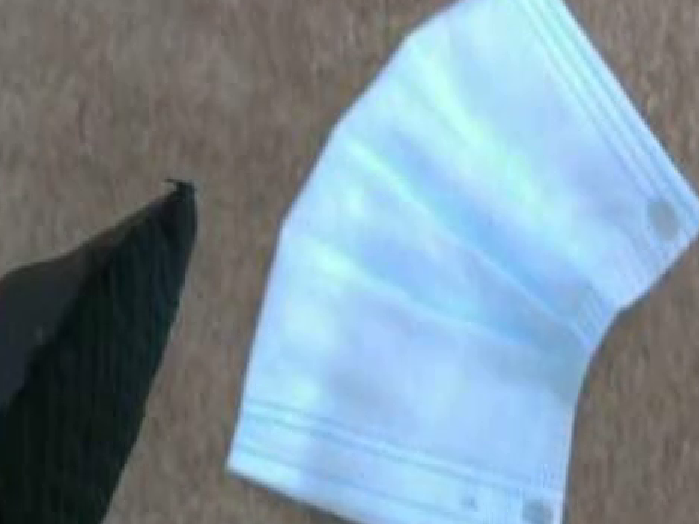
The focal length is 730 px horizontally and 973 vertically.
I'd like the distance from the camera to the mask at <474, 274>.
19.4cm.
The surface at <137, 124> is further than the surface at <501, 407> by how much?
3.0cm.
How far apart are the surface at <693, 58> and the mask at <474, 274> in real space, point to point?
9.1cm.
